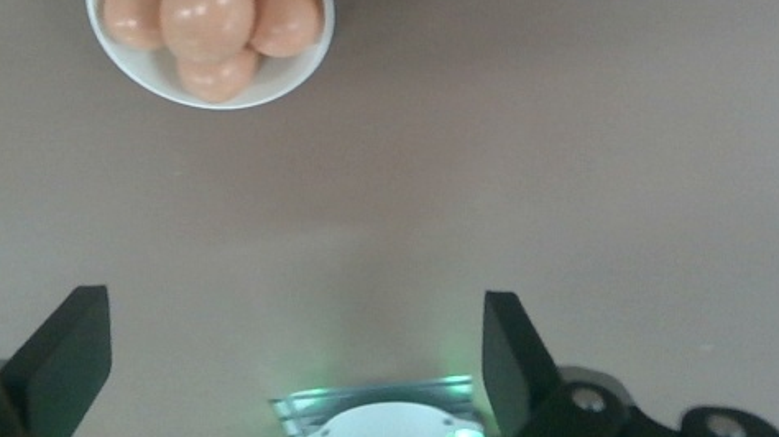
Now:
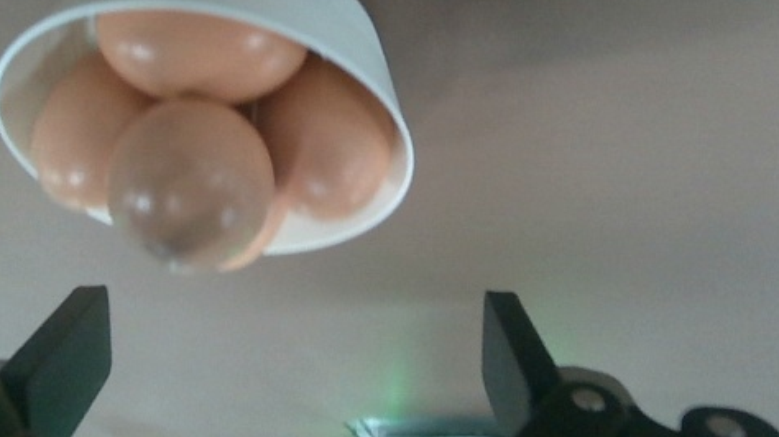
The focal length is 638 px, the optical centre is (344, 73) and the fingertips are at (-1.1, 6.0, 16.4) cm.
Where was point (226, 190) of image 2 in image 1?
[229, 8]
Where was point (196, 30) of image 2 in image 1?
out of view
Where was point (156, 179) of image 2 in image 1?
out of view
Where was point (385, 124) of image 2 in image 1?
[317, 1]
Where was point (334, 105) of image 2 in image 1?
out of view
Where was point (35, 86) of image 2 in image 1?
out of view
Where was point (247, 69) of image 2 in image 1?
out of view
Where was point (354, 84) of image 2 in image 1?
out of view
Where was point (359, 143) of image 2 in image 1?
[301, 9]
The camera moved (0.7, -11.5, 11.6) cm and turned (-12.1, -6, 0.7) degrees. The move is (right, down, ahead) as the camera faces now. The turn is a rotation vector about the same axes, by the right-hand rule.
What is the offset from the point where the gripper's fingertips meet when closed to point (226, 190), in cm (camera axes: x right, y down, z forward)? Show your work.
Same point in image 1: (229, 8)
Lens distortion: small
With the camera's turn undone = (229, 8) rotated by (12.1, 6, -0.7) degrees = (292, -130)
Parallax in y = -130 - 190 = -320 px
Pixels from centre = -130 - 73 = -203 px
Depth = (focal length × move down - pixels from centre × move ahead) / parallax = (638 × (-11.5) - (-203) × 11.6) / (-320) = (-7337 - (-2354.8)) / (-320) = -4982.2 / (-320) = 15.6 cm
Right of the camera = (x - centre x) × depth / focal length = (226 - 344) × 15.6 / 638 = -2.9 cm
Down from the camera = (y - centre y) × depth / focal length = (190 - 73) × 15.6 / 638 = 2.9 cm
Offset = (right, down, depth) - fingertips = (-2.9, 2.9, 15.6) - (-1.1, 6.0, 16.4) = (-1.8, -3.1, -0.8) cm
Between the fingers? no
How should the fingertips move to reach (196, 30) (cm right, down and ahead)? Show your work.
Same point in image 1: out of view, so can't triangulate
Estimated depth ≈ 15.1 cm
Right of the camera = (x - centre x) × depth / focal length = (196 - 344) × 15.1 / 638 = -3.5 cm
Down from the camera = (y - centre y) × depth / focal length = (30 - 73) × 15.1 / 638 = -1.0 cm
Offset = (right, down, depth) - fingertips = (-3.5, -1.0, 15.1) - (-1.1, 6.0, 16.4) = (-2.4, -7.0, -1.3) cm
Between the fingers? no
